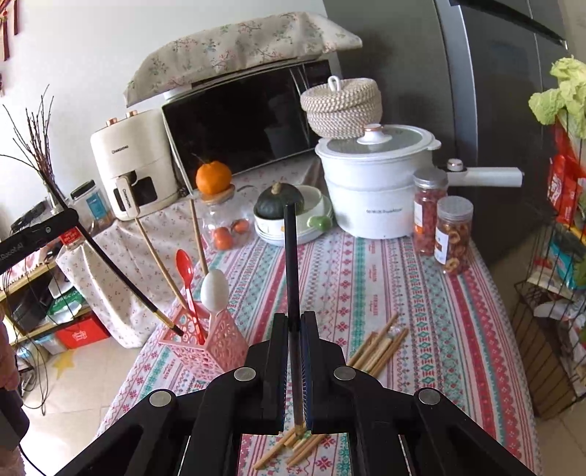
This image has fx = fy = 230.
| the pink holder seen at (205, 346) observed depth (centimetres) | 28 |
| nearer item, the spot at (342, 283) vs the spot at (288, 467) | spot at (288, 467) |
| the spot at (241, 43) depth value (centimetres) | 51 |
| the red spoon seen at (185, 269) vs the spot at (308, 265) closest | red spoon seen at (185, 269) |
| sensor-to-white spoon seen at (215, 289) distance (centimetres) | 30 |
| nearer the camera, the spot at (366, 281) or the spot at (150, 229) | spot at (366, 281) |
